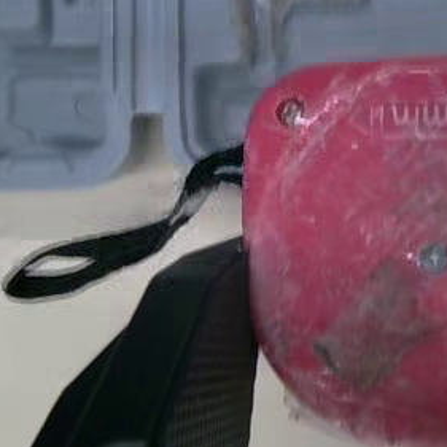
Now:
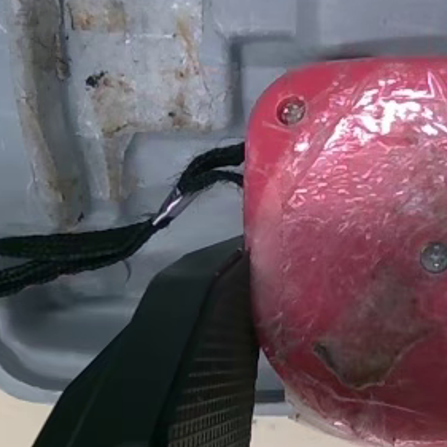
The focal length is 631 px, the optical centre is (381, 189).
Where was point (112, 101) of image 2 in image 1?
out of view
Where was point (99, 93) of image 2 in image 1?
out of view
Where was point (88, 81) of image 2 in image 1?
out of view
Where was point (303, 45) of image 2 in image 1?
out of view
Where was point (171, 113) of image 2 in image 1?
out of view
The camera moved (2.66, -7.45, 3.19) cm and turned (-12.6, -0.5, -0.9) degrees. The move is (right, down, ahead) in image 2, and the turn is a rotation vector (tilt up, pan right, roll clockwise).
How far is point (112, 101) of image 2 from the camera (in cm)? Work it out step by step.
In image 1: out of view, so can't triangulate
Depth ≈ 11.8 cm
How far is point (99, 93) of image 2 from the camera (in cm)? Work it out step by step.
In image 1: out of view, so can't triangulate
Depth ≈ 11.8 cm
